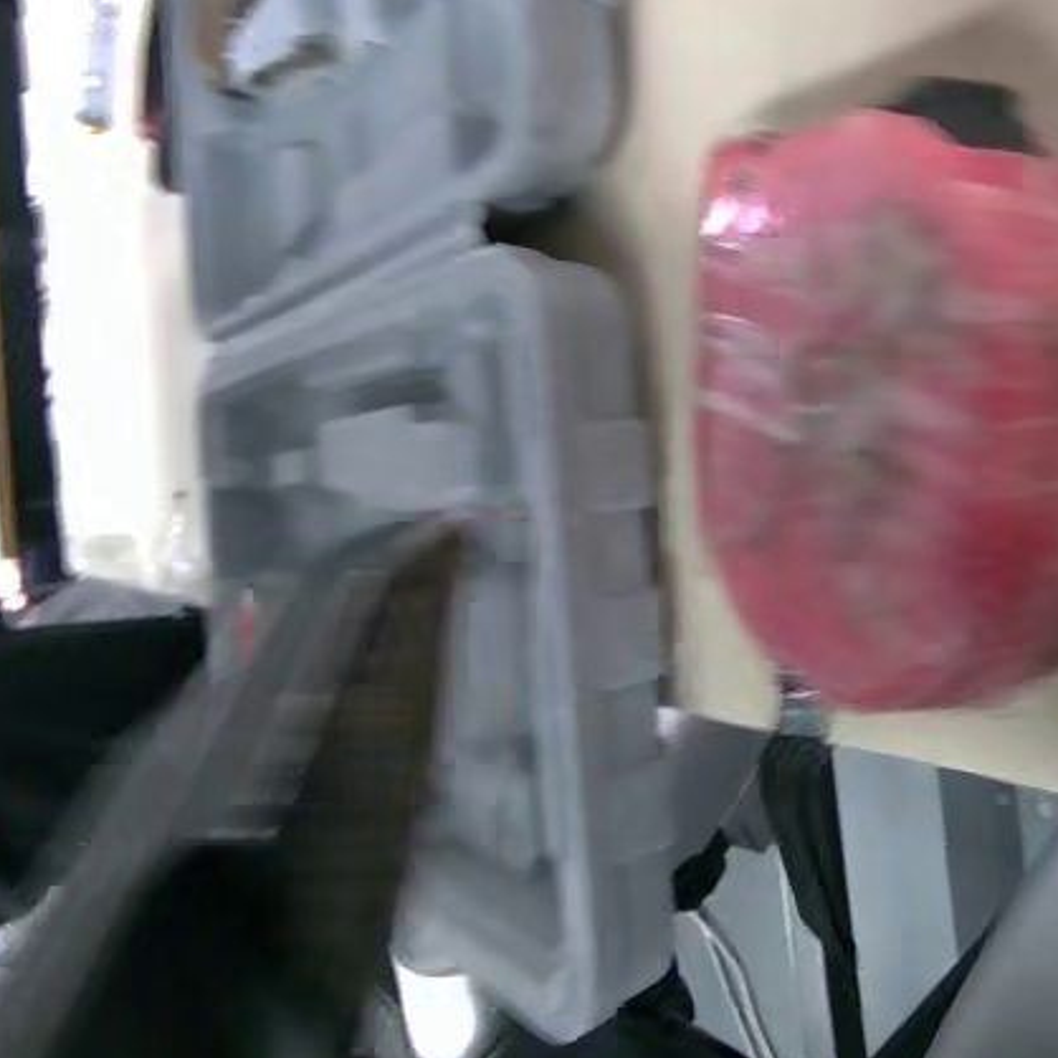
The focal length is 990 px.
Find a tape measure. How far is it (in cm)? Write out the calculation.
Location: (909, 391)
Endpoints: (923, 117), (923, 707)
Size in pixels = 707 - 117 = 590 px
Physical size ~ 5.1 cm
Distance from the camera = focal length * physical size / size in pixels = 990 * 5.1 / 590 = 8.6 cm
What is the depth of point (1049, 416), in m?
0.07
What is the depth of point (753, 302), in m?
0.10
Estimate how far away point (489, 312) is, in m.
0.16
